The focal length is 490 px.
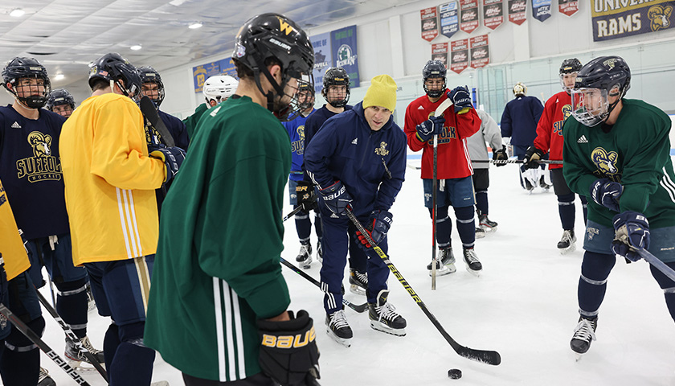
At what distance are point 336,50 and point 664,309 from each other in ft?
36.6

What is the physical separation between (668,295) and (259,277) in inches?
69.2

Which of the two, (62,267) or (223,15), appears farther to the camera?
(223,15)

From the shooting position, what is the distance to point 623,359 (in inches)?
81.2

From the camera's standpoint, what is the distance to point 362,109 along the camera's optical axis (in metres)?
2.55

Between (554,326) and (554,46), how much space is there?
8127 mm

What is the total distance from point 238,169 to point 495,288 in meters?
2.54

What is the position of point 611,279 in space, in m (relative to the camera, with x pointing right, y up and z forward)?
(1.70, -0.54, 3.01)

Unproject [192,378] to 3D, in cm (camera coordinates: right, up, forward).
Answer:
(-31, -39, 103)

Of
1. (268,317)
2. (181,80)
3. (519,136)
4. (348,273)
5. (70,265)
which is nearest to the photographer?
(268,317)

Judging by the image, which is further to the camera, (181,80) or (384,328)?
(181,80)

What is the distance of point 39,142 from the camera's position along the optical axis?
7.58 ft

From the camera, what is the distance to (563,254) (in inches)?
142

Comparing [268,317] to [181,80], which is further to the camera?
[181,80]

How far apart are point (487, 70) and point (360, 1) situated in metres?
3.20

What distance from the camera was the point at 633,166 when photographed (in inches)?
75.0

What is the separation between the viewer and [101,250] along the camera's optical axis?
5.30ft

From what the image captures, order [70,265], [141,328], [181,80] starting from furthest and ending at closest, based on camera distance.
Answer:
1. [181,80]
2. [70,265]
3. [141,328]

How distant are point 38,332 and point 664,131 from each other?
8.32 feet

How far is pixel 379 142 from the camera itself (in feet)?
8.34

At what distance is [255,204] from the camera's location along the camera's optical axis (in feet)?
2.96

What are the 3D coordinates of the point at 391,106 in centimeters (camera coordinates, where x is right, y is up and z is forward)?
(27, 44, 246)

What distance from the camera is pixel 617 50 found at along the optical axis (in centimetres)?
802
